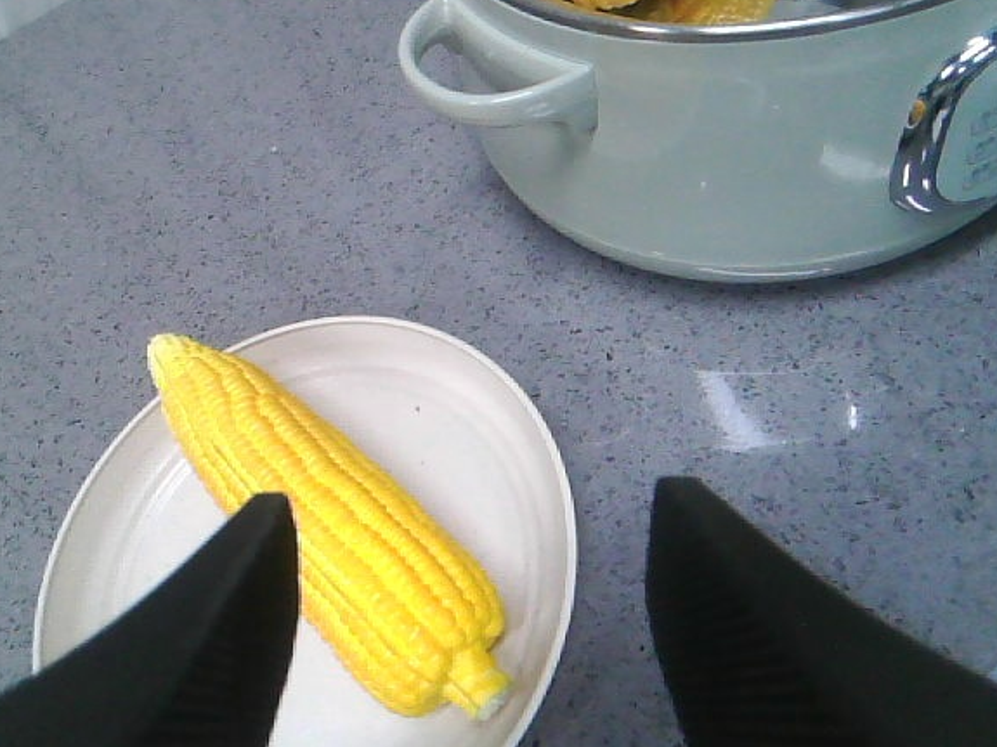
### how far forward along the approach axis is the pot relative to the finger tips
Approximately 16.0 cm.

### how far forward along the approach axis is the corn at (408, 609) relative to the finger tips
Approximately 11.1 cm.

### how much do i slide the jaws over and up or down so they're lined up on the pot
Right: 10.8 cm, then up: 2.8 cm.

